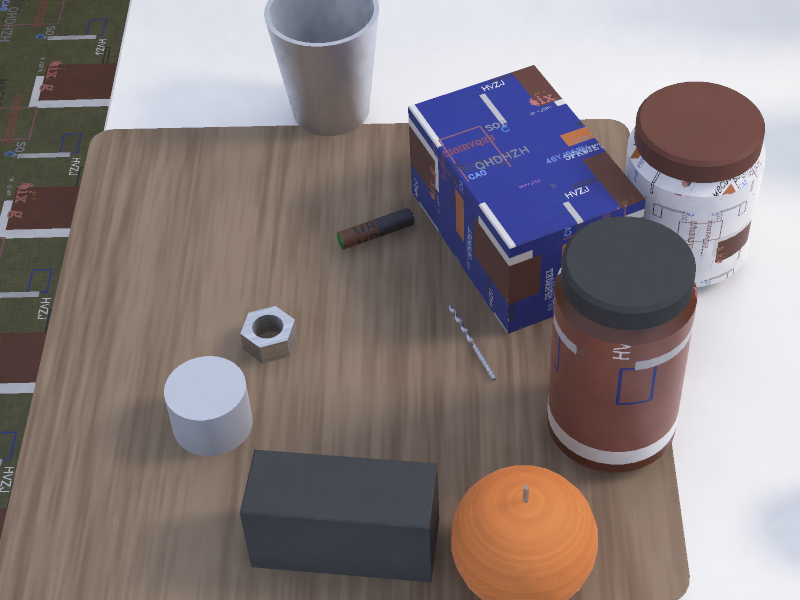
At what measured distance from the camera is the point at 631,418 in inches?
27.06

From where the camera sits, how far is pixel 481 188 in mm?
767

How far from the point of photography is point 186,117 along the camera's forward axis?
919mm

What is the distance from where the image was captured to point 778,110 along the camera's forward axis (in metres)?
0.902

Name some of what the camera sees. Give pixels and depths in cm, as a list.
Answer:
- cylinder [208, 405]: 72.6 cm

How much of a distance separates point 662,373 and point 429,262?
7.67 inches

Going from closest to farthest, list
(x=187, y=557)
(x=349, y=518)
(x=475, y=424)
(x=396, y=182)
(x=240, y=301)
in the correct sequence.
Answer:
1. (x=349, y=518)
2. (x=187, y=557)
3. (x=475, y=424)
4. (x=240, y=301)
5. (x=396, y=182)

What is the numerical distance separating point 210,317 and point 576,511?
0.253 meters

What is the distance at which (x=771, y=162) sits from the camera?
0.872m

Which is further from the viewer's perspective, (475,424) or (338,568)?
(475,424)

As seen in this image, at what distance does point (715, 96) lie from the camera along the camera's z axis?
767 mm

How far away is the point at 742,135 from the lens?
746 millimetres

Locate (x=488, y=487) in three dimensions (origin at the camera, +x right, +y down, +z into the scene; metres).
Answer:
(0.039, 0.083, 0.656)

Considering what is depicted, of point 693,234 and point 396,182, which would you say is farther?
point 396,182

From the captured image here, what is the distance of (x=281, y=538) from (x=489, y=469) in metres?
0.116

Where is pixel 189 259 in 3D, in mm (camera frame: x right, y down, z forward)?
(-119, -23, 834)

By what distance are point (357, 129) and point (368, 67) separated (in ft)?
0.150

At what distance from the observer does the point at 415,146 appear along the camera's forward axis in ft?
2.707
